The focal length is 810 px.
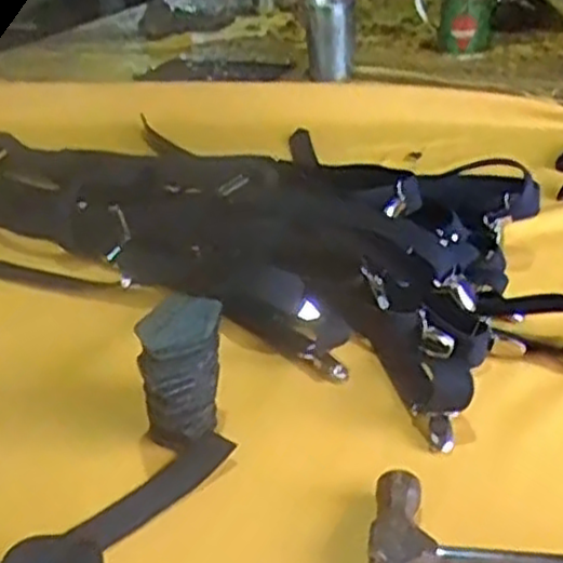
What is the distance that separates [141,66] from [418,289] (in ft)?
2.874

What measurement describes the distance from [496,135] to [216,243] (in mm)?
358

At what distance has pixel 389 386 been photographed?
19.64 inches

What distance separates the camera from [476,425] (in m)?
0.463

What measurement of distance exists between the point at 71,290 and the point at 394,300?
257 millimetres

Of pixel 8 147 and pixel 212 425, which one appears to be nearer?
pixel 212 425

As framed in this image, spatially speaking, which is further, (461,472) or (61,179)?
(61,179)

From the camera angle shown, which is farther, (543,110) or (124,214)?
(543,110)

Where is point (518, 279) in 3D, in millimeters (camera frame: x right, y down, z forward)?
(184, -2, 621)

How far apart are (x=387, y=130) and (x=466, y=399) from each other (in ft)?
1.449

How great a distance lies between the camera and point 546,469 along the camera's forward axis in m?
0.449

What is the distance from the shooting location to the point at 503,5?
1.201 metres

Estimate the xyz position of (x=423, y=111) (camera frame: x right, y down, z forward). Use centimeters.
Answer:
(14.4, -17.1, 82.0)

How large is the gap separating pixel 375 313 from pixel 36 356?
228 millimetres

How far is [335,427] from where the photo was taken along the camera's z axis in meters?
0.473

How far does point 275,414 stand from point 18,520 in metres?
0.154

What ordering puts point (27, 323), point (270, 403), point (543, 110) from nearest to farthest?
point (270, 403) < point (27, 323) < point (543, 110)

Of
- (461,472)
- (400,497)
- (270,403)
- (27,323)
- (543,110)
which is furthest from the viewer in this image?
(543,110)

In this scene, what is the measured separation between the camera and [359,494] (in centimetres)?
42.0

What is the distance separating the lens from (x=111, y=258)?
0.669 meters

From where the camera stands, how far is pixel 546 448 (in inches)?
17.94

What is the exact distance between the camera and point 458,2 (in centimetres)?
108.8

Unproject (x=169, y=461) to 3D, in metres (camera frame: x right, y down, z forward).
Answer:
(-0.065, 0.105, 0.465)
